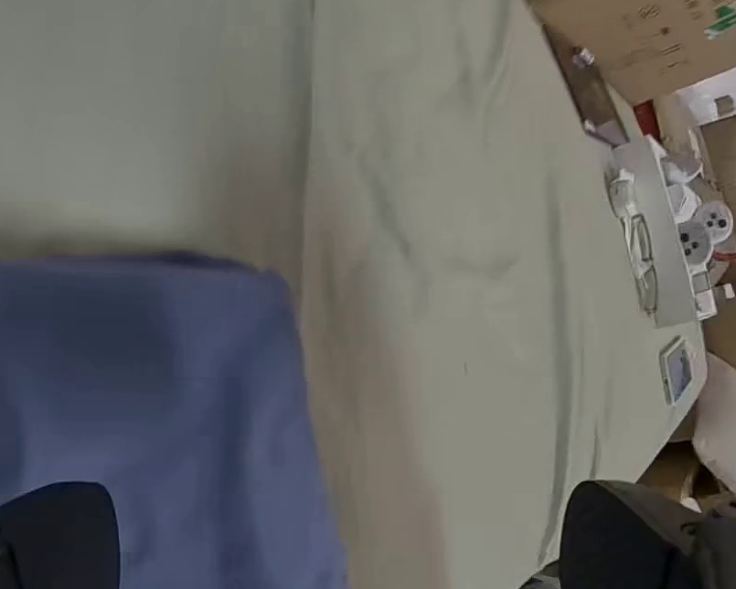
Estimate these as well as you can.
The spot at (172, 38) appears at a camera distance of 0.207 meters.
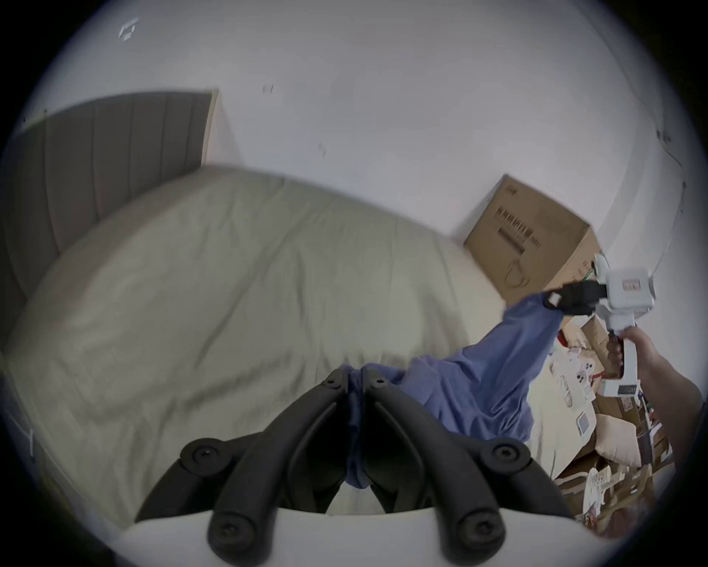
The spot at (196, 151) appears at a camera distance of 0.644 meters.
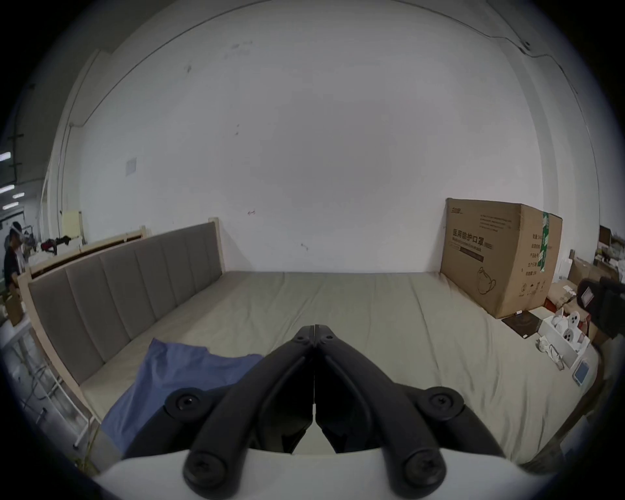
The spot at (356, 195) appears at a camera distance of 1.033 meters.
